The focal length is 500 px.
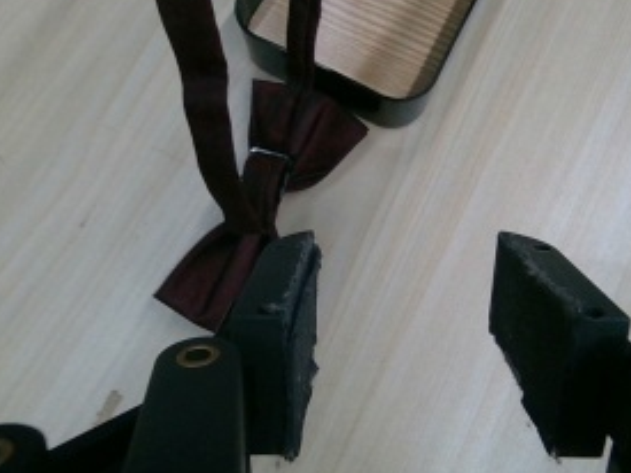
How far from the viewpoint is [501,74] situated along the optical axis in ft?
0.818

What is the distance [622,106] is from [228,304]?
0.721 ft

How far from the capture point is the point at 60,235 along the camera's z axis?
0.785ft

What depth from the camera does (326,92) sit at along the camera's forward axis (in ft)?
0.780

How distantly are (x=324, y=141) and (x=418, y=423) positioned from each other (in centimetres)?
13.5

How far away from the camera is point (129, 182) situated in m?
0.244

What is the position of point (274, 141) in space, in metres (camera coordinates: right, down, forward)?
(-0.018, -0.043, 0.227)

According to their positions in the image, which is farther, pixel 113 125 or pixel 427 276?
pixel 113 125

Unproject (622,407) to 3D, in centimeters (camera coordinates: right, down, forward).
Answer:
(4.4, 2.4, 6.6)

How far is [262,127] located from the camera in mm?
229

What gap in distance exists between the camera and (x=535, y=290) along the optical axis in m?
0.081

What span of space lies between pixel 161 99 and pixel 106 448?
0.703 feet

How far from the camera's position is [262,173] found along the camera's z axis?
0.206 m

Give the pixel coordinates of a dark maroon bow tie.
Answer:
(267, 196)

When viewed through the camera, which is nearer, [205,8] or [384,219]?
[205,8]

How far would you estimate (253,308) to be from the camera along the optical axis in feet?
0.249

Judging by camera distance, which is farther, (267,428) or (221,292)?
(221,292)
